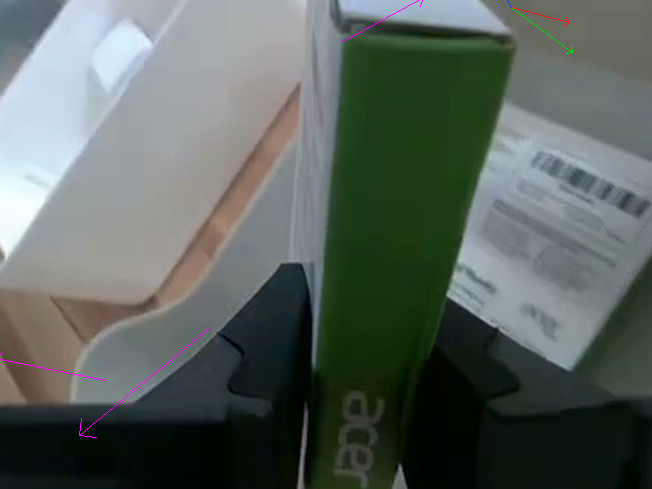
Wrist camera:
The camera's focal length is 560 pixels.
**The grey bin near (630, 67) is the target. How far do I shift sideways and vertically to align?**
right 97 millimetres, then up 29 millimetres

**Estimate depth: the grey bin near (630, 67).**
177 millimetres

